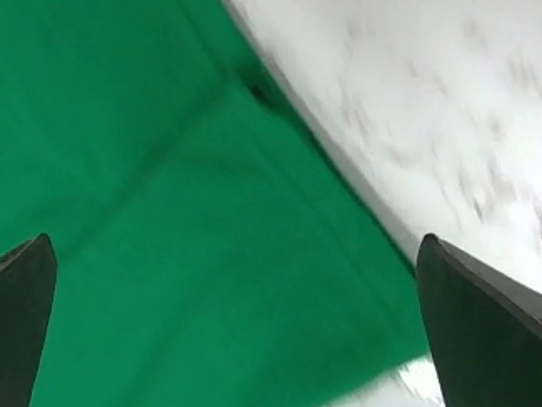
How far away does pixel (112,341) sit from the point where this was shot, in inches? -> Roughly 12.0 in from the viewpoint.
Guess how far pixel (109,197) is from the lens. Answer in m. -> Around 0.282 m.
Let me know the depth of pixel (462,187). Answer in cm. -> The camera is 23.6 cm from pixel (462,187).
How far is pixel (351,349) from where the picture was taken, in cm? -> It's 26.8 cm away.
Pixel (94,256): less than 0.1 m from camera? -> no
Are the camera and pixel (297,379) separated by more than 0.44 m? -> no
